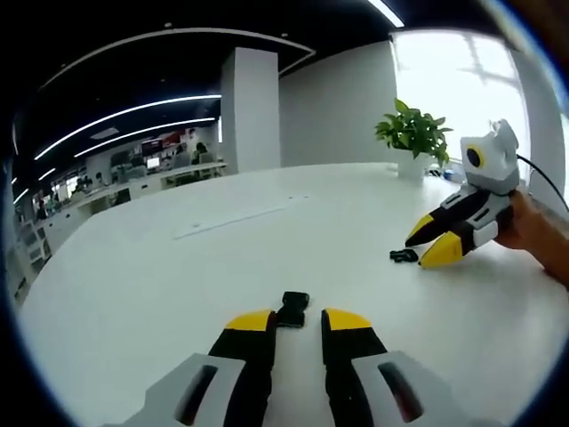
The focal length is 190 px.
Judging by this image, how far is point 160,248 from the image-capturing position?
22.1 cm

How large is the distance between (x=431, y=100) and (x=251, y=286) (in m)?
2.523

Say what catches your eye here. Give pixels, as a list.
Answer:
- white table (133, 294)

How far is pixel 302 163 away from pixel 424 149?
2.711m

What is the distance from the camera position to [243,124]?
213.8 cm

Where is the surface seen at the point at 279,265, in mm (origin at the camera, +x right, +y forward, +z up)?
(-14, 189, -42)

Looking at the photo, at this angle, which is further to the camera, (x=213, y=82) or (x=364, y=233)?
(x=213, y=82)

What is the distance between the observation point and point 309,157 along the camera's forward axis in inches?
118.34

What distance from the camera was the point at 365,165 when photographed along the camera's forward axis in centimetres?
114.5

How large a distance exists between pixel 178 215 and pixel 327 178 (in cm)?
49.4

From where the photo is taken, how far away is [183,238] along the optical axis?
0.250 metres

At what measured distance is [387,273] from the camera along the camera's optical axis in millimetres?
165

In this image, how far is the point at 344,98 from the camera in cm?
212.3

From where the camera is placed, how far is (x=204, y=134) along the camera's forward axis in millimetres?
4591

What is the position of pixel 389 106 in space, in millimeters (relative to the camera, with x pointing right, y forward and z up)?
(1156, 1716, 1408)

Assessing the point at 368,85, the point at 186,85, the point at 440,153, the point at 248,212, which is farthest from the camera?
the point at 186,85

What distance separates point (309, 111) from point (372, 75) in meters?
1.232

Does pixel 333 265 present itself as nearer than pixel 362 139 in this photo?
Yes
